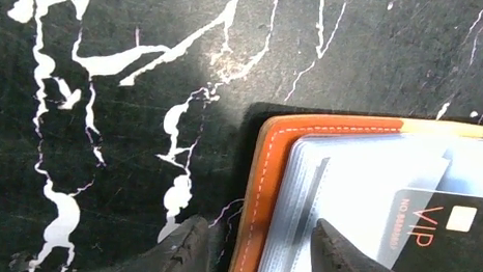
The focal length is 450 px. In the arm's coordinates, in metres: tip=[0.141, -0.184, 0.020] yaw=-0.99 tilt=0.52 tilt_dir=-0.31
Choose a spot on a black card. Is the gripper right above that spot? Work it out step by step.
Black card: at (459, 236)
Spot straight below the gripper: (254, 221)
Offset right in the picture ≈ 0.078 m
Offset up in the picture ≈ -0.019 m
Picture right, in the arm's axes = (cos(yaw), sin(yaw)) = (cos(-0.99), sin(-0.99)) = (0.549, -0.836)
Picture up, in the arm's axes = (-sin(yaw), cos(yaw)) = (0.836, 0.549)
Move = offset right × picture right + offset up × picture up = 0.078 × (0.549, -0.836) + (-0.019) × (0.836, 0.549) = (0.027, -0.076) m
New position = tip + move = (0.141, -0.184) + (0.027, -0.076) = (0.168, -0.260) m
Length of the move = √(0.027² + (-0.076)²) = 0.081 m
Lined up (within 0.02 m)? 0.081 ≥ 0.02, so no
